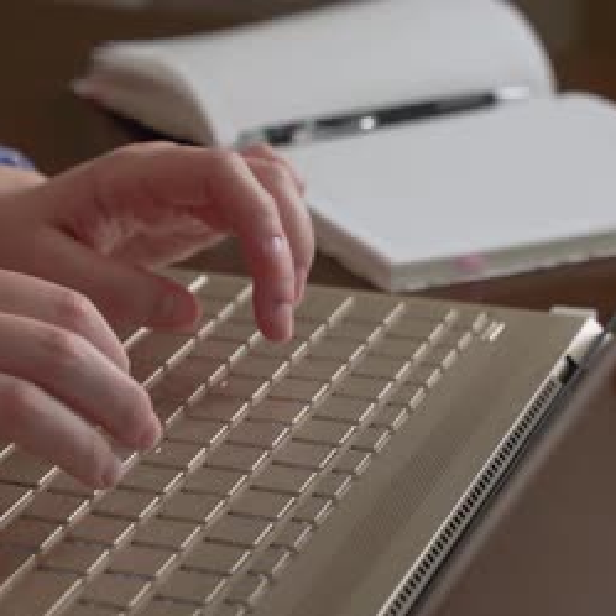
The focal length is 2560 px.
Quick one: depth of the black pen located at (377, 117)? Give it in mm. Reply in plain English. Around 1123 mm.
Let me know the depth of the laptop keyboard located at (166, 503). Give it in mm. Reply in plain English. 763 mm from the camera.
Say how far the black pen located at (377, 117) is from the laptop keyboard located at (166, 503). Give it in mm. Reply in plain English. They're about 406 mm apart.
